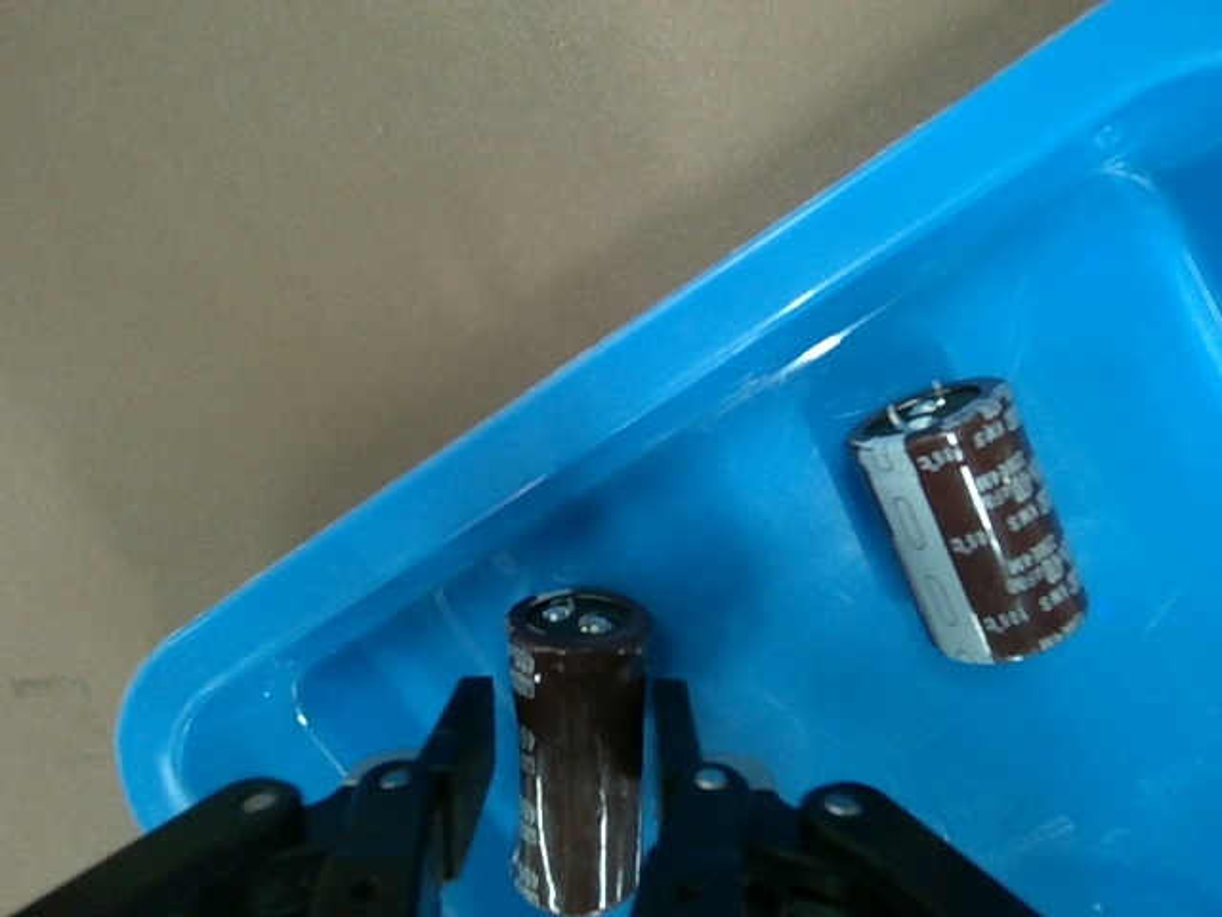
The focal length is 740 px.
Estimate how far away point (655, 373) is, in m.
0.124
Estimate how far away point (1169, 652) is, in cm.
15.9
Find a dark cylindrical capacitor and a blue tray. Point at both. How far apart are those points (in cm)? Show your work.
Dark cylindrical capacitor: pixel (951, 472), depth ≈ 12.5 cm
Blue tray: pixel (1033, 243), depth ≈ 14.2 cm
Difference across the image ≈ 5.0 cm
Depth difference = 14.2 - 12.5 = 1.7 cm
Straight-line distance = √(difference across the image² + depth difference²) = √(5.0² + 1.7²) = 5.3 cm
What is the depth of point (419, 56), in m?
0.146
